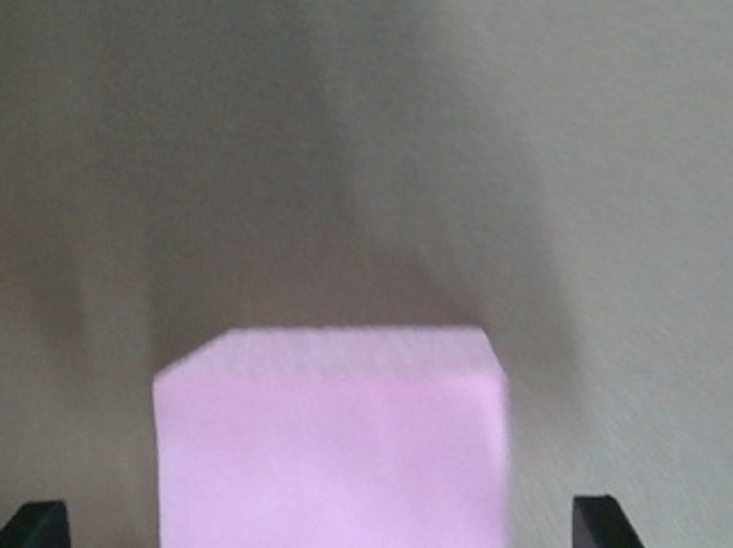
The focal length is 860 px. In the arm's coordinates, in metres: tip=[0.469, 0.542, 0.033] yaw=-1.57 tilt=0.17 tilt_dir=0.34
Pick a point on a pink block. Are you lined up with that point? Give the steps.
Pink block: at (333, 461)
Where the gripper would land: (323, 511)
Offset right in the picture ≈ 0.004 m
Offset up in the picture ≈ 0.016 m
Picture right, in the arm's axes = (cos(yaw), sin(yaw)) = (cos(-1.57), sin(-1.57)) = (0.001, -1.000)
Picture up, in the arm's axes = (-sin(yaw), cos(yaw)) = (1.000, 0.001)
Move = offset right × picture right + offset up × picture up = 0.004 × (0.001, -1.000) + 0.016 × (1.000, 0.001) = (0.016, -0.004) m
New position = tip + move = (0.469, 0.542) + (0.016, -0.004) = (0.485, 0.538) m
Distance to move = √(0.016² + (-0.004)²) = 0.016 m
Lined up (within 0.02 m)? 0.016 < 0.02, so yes
